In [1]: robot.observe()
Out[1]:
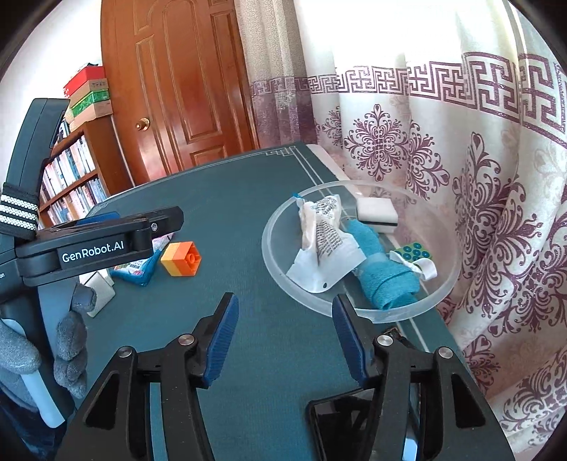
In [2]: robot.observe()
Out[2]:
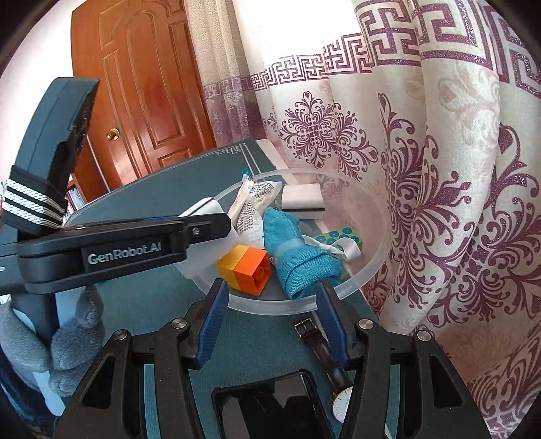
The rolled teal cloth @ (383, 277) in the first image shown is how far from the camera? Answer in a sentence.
That's 16.0 cm.
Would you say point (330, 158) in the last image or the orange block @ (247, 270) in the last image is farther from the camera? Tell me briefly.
Point (330, 158) in the last image, by depth.
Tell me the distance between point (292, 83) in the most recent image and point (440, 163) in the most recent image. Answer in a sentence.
It's about 30.5 cm.
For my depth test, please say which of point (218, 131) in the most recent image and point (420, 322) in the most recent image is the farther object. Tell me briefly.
Point (218, 131) in the most recent image.
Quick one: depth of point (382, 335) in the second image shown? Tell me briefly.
6.5 cm.
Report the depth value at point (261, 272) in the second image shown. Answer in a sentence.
It's about 18.6 cm away.
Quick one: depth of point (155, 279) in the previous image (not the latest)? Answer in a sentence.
That's 26.1 cm.
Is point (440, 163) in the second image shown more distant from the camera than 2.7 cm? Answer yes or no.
Yes
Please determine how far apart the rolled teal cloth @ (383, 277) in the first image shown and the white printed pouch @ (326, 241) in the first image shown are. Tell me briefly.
Looks like 6.8 cm.
